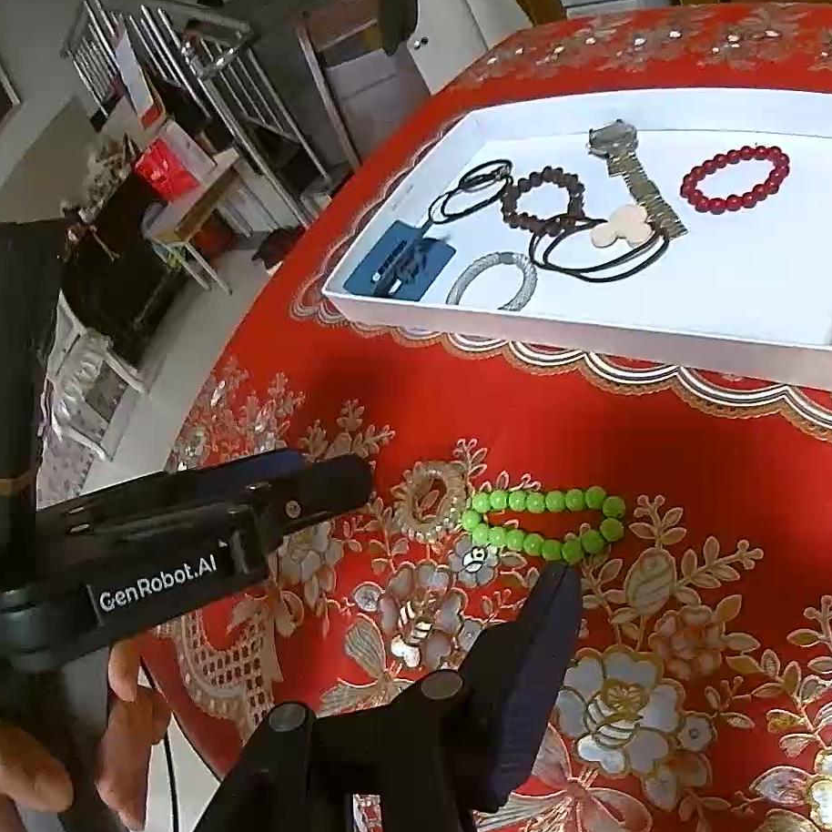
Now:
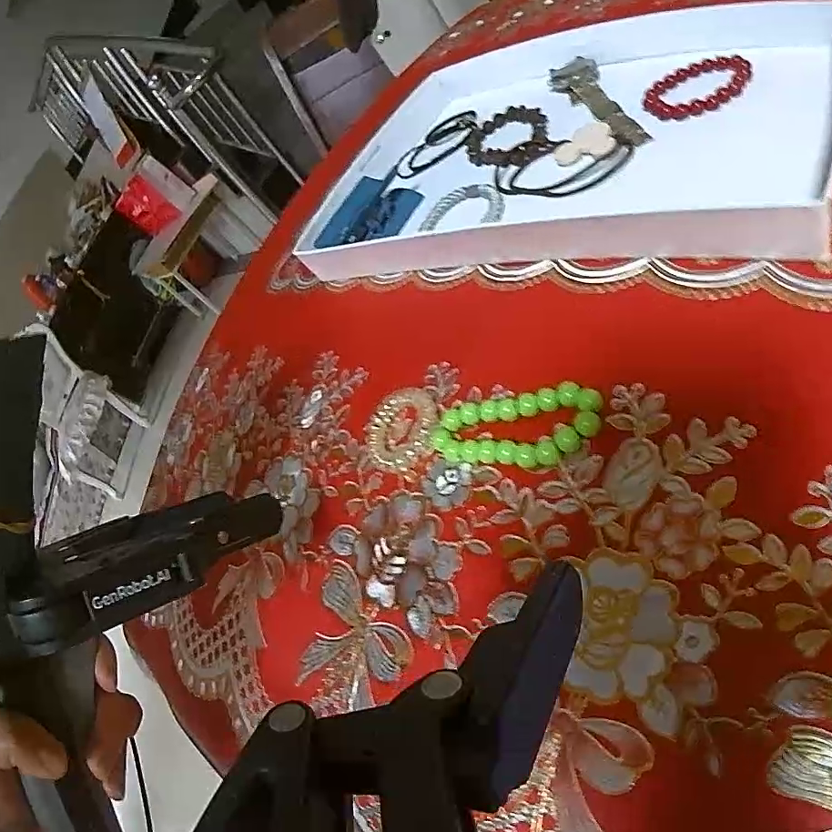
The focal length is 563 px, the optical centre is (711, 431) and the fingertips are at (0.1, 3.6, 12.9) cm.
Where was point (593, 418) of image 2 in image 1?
[617, 525]
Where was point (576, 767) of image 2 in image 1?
[583, 827]
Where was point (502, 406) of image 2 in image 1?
[531, 498]
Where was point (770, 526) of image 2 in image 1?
[769, 642]
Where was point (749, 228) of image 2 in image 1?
[775, 356]
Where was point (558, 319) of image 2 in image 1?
[585, 413]
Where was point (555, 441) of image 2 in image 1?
[581, 542]
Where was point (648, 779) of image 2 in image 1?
out of view
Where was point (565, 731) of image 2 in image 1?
[576, 795]
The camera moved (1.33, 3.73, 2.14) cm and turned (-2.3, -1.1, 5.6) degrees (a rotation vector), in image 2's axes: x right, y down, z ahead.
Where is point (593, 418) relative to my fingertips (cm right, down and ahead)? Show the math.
Same point in image 1: (617, 525)
Lens distortion: small
Without the rotation = (617, 525) rotated by (2.3, 1.1, -5.6) degrees = (637, 510)
Disparity in y = 510 - 418 = 92 px
Pixels from centre = 510 - 431 = 79 px
Depth = (focal length * move down - pixels from centre * move ahead) / disparity = (563 * 3.73 - 79 * 2.14) / 92 = (2099.99 - 169.06) / 92 = 1930.93 / 92 = 21.0 cm
Right of the camera = (x - centre x) * depth / focal length = (593 - 711) * 21.0 / 563 = -4.4 cm
Down from the camera = (y - centre y) * depth / focal length = (418 - 431) * 21.0 / 563 = -0.5 cm
From the fingertips = (right, down, depth) - fingertips = (-4.4, -0.5, 21.0) - (0.1, 3.6, 12.9) = (-4.5, -4.1, 8.1) cm
Between the fingers? no
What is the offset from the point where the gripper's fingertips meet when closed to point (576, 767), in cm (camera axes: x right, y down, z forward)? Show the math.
Same point in image 1: (583, 827)
Lens distortion: noticeable, but triangulation still works here
Without the rotation = (583, 827) rotated by (2.3, 1.1, -5.6) degrees = (634, 803)
Disparity in x = 634 - 576 = 58 px
Pixels from centre = 634 - 711 = -77 px
Depth = (focal length * move right - pixels from centre * move ahead) / disparity = (563 * 1.33 - (-77) * 2.14) / 58 = (748.79 - (-164.78)) / 58 = 913.57 / 58 = 15.8 cm
Right of the camera: about -4.5 cm
Down from the camera: about 11.1 cm
From the fingertips = (right, down, depth) - fingertips = (-4.5, 11.1, 15.8) - (0.1, 3.6, 12.9) = (-4.6, 7.5, 2.9) cm
Between the fingers? no
